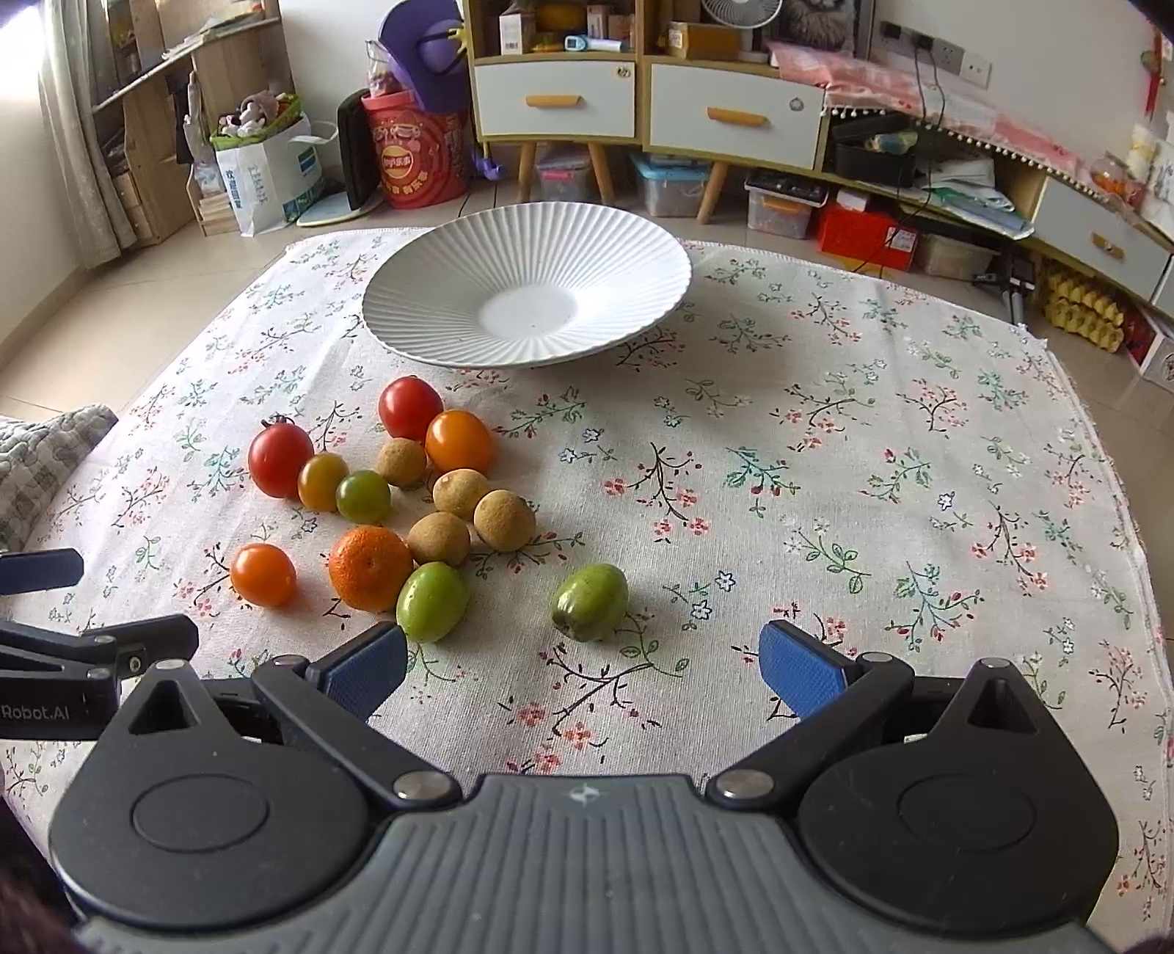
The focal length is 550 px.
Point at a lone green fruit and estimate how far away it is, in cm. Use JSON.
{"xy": [591, 602], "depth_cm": 20.4}
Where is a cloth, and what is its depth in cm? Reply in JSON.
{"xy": [918, 478], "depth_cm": 25.4}
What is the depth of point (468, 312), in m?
0.341
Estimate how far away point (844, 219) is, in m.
0.974
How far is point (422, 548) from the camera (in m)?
0.223
